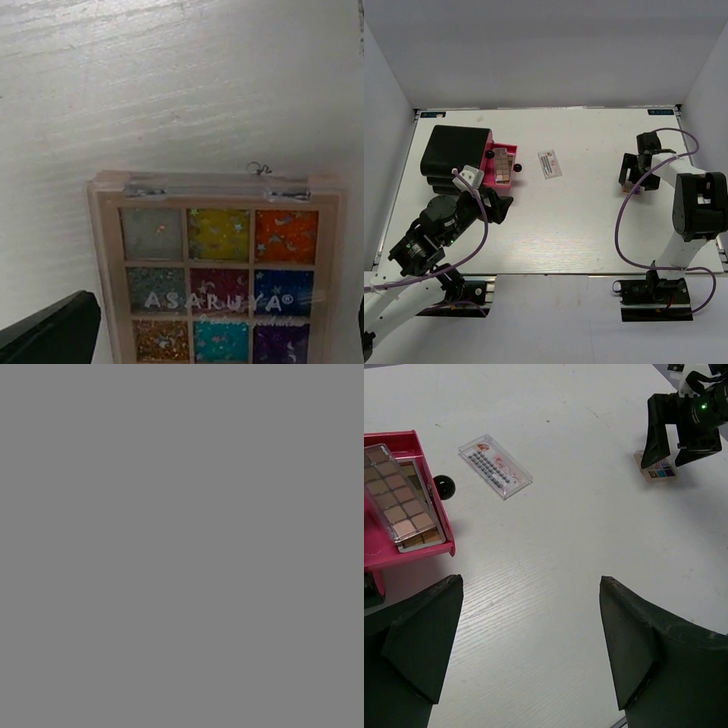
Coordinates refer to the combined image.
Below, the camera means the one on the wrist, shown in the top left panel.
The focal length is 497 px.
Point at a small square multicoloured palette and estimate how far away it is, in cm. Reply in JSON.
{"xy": [218, 277], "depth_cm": 14.8}
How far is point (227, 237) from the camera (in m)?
0.14
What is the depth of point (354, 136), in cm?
13.3
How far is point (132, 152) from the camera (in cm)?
13.6
